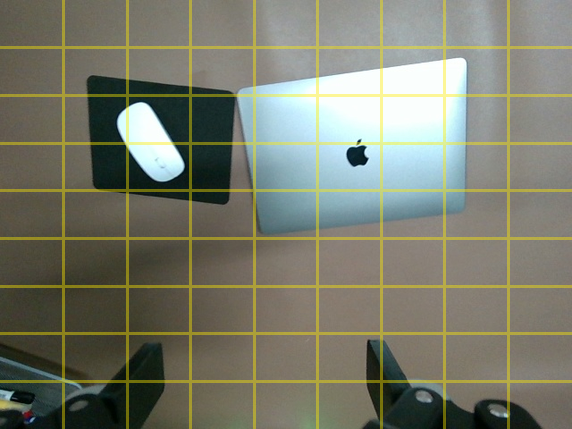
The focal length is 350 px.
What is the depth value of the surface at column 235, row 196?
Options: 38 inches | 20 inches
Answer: 20 inches
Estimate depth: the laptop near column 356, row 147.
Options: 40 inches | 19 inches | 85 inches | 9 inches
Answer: 19 inches
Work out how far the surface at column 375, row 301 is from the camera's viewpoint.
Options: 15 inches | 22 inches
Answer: 22 inches
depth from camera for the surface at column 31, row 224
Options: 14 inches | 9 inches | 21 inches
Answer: 21 inches
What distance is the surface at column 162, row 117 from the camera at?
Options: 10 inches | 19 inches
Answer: 19 inches
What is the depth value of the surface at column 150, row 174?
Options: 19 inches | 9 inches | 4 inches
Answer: 19 inches
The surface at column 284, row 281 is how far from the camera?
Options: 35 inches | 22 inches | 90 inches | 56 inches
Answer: 22 inches
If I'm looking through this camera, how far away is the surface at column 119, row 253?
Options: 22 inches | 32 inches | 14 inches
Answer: 22 inches
